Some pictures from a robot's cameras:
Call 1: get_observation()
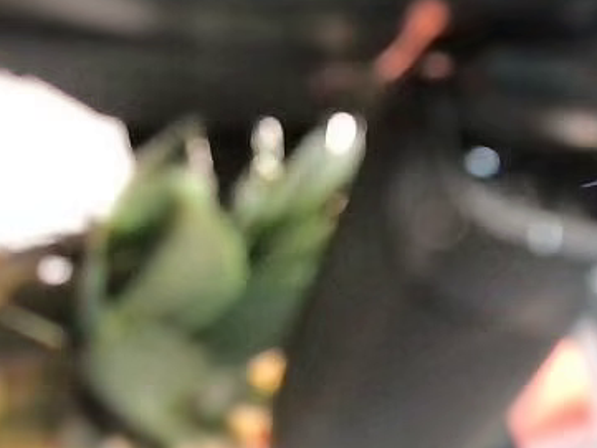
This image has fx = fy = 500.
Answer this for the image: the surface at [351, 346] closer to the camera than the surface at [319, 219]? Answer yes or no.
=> yes
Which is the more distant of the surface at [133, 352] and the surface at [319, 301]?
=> the surface at [133, 352]
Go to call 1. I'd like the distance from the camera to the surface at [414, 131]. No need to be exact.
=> approx. 0.06 meters
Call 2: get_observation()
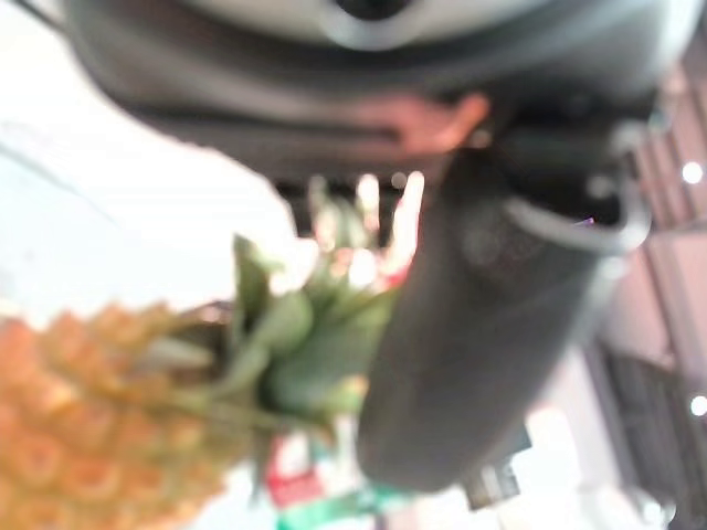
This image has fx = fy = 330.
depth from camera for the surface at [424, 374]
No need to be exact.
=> approx. 0.07 meters
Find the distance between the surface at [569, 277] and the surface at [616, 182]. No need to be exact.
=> approx. 0.02 meters
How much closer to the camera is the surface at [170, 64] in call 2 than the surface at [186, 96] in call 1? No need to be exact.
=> 0.02 meters
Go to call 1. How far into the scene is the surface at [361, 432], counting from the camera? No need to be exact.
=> approx. 0.07 meters
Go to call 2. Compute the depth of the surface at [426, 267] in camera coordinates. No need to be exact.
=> approx. 0.06 meters
